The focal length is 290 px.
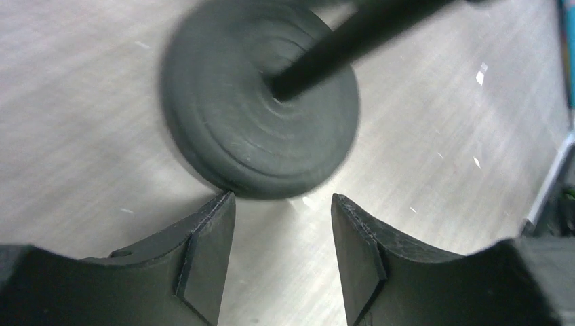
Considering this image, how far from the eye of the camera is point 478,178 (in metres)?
0.265

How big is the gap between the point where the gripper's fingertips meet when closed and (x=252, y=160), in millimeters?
25

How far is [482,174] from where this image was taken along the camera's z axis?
26.9cm

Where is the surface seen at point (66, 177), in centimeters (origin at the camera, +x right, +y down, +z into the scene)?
(-9.1, 0.6, 12.0)

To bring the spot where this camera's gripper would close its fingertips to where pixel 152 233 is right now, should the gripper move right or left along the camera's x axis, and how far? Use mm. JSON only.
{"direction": "left", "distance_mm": 59}

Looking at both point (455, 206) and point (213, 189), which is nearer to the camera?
point (213, 189)

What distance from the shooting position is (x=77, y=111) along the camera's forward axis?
123 millimetres

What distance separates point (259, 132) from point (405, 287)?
0.114m

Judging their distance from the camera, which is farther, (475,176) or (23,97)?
(475,176)

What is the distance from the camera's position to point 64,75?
122 millimetres

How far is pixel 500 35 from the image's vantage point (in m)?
0.310

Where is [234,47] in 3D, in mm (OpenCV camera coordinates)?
(-28, -61, 153)

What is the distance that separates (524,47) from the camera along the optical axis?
0.336 metres

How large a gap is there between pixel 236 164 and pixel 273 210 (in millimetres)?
35

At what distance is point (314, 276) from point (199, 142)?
0.101m

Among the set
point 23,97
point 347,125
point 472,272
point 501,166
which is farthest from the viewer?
point 501,166

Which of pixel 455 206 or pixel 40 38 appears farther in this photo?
pixel 455 206

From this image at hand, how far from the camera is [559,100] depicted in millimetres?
369

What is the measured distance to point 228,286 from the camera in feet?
0.485

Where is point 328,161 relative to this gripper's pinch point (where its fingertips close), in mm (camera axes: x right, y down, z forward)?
(28, -20, 27)

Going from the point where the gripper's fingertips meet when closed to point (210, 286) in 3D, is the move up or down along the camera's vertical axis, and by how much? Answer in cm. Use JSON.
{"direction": "down", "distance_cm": 2.4}

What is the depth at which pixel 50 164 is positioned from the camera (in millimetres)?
117

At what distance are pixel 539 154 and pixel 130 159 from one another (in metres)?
0.408

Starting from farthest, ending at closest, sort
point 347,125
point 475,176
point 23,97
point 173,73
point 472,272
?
1. point 475,176
2. point 347,125
3. point 173,73
4. point 23,97
5. point 472,272

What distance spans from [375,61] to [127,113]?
0.552ft

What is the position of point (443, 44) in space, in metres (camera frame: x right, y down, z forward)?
(0.139, -0.106, 0.258)
